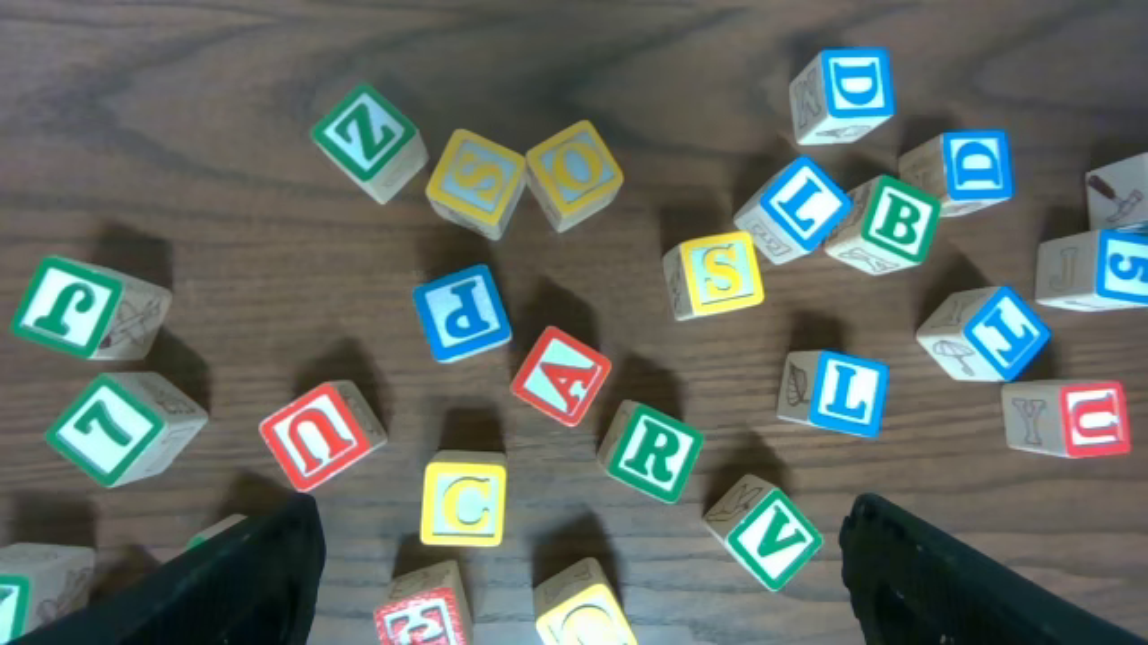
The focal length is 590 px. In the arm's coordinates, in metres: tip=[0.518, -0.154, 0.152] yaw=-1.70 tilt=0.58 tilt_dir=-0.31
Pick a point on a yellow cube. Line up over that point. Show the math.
Yellow cube: at (463, 482)
Going straight down, the gripper lands at: (531, 442)
Offset right in the picture ≈ -0.027 m
Offset up in the picture ≈ -0.012 m
Picture right, in the arm's axes = (cos(yaw), sin(yaw)) = (cos(-1.70), sin(-1.70)) = (-0.129, -0.992)
Picture up, in the arm's axes = (-sin(yaw), cos(yaw)) = (0.992, -0.129)
Move = offset right * picture right + offset up * picture up = -0.027 * (-0.129, -0.992) + (-0.012) * (0.992, -0.129) = (-0.008, 0.028) m
New position = tip + move = (0.518, -0.154) + (-0.008, 0.028) = (0.510, -0.126) m
Distance to move = sqrt((-0.008)^2 + 0.028^2) = 0.029 m
Already lined up (within 0.02 m)? 0.029 >= 0.02, so no
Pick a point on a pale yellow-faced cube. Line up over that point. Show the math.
Pale yellow-faced cube: at (580, 615)
Going straight down, the gripper lands at: (531, 442)
Offset right in the picture ≈ 0.018 m
Offset up in the picture ≈ -0.060 m
Picture right, in the arm's axes = (cos(yaw), sin(yaw)) = (cos(-1.70), sin(-1.70)) = (-0.129, -0.992)
Picture up, in the arm's axes = (-sin(yaw), cos(yaw)) = (0.992, -0.129)
Move = offset right * picture right + offset up * picture up = 0.018 * (-0.129, -0.992) + (-0.060) * (0.992, -0.129) = (-0.062, -0.010) m
New position = tip + move = (0.518, -0.154) + (-0.062, -0.010) = (0.456, -0.164) m
Distance to move = sqrt((-0.062)^2 + (-0.010)^2) = 0.063 m
Already lined up (within 0.02 m)? 0.063 >= 0.02, so no
